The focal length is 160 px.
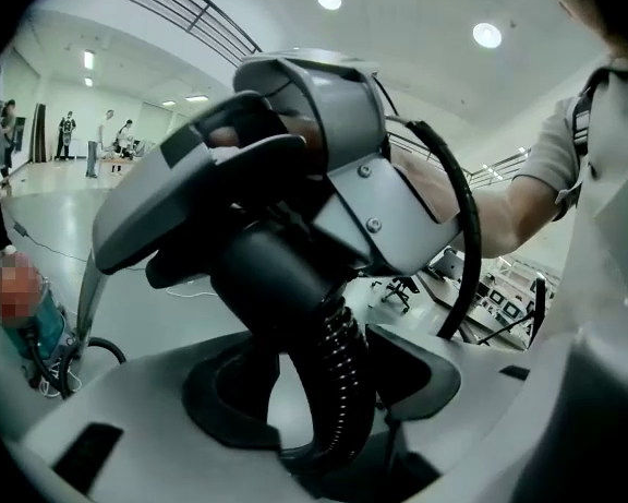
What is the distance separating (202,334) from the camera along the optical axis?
0.823 meters

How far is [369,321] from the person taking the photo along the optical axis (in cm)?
165.0

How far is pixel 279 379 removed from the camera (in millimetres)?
786

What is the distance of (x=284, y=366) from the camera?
870 millimetres

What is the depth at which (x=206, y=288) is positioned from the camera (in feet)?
3.762

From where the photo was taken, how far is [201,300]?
3.364 ft
